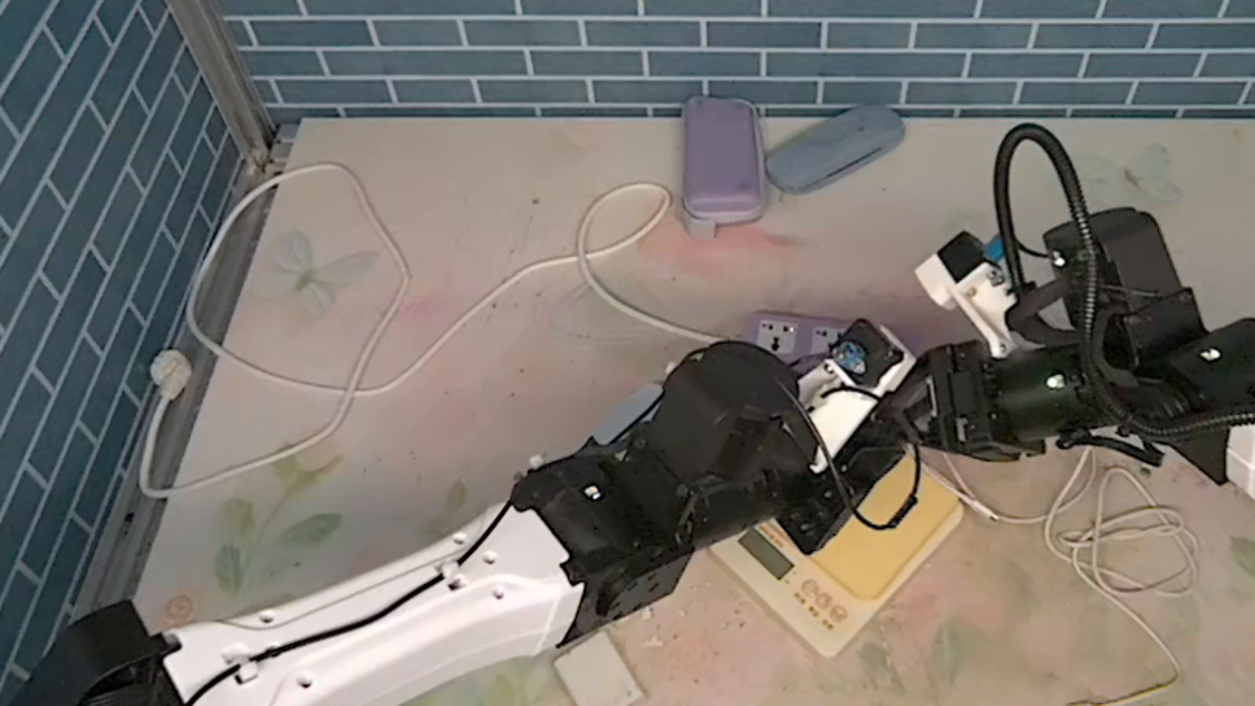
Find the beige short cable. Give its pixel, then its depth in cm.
(1162, 686), 85.6 cm
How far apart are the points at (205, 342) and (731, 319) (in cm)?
49.5
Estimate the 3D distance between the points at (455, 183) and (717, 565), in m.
0.50
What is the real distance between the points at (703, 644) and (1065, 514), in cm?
31.6
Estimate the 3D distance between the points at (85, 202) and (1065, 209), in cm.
91.2
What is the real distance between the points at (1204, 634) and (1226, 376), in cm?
39.4
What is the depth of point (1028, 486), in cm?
96.7
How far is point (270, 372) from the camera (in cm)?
103.5
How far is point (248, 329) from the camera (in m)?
1.08
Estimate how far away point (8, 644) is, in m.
0.87
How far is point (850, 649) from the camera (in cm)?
87.4
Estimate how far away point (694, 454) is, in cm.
58.8
